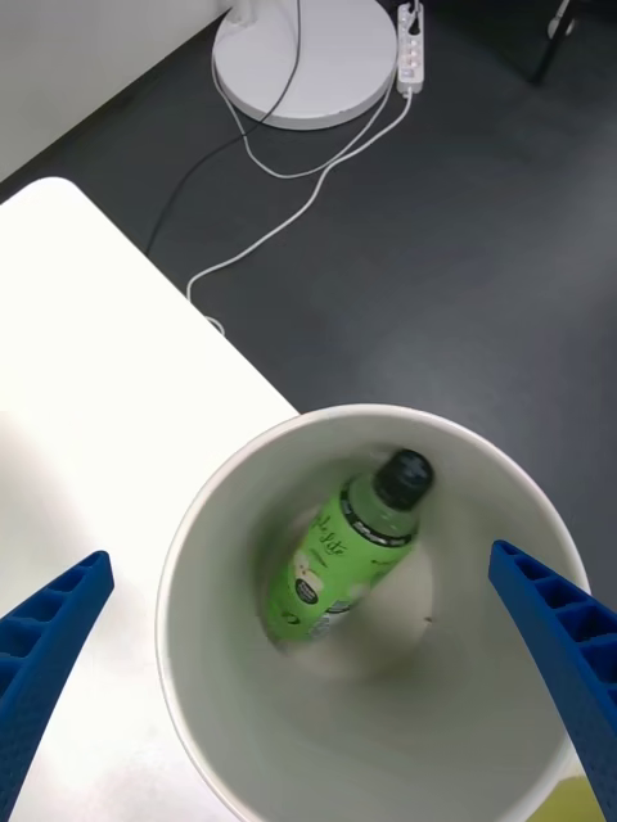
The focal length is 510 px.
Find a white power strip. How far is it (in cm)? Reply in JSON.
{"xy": [410, 75], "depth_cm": 152.8}
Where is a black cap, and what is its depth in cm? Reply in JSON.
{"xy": [404, 478], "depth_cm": 28.6}
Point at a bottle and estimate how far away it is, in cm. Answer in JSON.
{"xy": [363, 532], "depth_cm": 29.9}
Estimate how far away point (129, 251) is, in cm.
56.7
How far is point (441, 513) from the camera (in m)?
0.363
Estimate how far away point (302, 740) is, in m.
0.301
